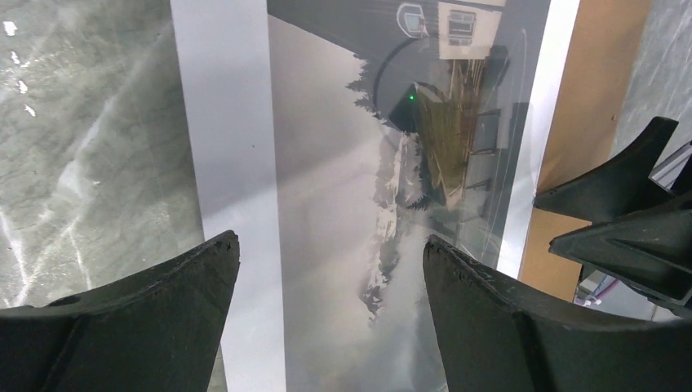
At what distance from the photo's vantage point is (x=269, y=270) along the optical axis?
0.648 feet

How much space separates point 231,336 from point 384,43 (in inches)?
7.28

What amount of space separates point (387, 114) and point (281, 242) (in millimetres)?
96

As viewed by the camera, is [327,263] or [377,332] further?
[377,332]

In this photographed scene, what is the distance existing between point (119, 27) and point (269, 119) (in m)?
0.071

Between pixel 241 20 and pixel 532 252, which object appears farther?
pixel 532 252

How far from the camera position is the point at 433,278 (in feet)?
0.433

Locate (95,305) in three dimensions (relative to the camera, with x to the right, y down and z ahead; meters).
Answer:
(-0.052, 0.022, 0.072)

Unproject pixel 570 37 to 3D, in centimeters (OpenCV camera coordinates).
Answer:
(18.3, -13.0, 28.3)

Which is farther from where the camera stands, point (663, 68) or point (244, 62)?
point (663, 68)

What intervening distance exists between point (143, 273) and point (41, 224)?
95 millimetres

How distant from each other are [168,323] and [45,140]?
110 mm

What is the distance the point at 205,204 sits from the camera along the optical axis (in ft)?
0.576

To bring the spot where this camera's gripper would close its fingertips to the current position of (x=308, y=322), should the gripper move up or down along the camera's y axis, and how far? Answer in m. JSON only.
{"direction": "down", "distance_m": 0.063}

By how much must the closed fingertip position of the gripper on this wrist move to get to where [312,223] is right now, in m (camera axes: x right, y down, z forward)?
(-0.013, -0.003, 0.054)

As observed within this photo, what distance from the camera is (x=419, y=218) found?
9.90 inches

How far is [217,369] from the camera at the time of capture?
21.1 cm

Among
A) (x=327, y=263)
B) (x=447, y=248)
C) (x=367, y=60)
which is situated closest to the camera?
(x=447, y=248)

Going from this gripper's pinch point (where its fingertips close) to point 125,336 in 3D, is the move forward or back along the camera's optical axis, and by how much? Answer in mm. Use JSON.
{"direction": "back", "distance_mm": 77}

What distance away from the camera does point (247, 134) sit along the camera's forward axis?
172 millimetres

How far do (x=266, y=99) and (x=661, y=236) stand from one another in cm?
26.2

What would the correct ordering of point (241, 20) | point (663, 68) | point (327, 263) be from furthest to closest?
1. point (663, 68)
2. point (327, 263)
3. point (241, 20)

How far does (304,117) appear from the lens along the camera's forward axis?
0.596 feet

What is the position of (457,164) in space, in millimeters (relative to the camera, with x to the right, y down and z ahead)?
(83, -25, 259)

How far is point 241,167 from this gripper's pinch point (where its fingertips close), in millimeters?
62

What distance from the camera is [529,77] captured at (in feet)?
0.898

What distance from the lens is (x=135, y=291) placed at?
8.4 centimetres
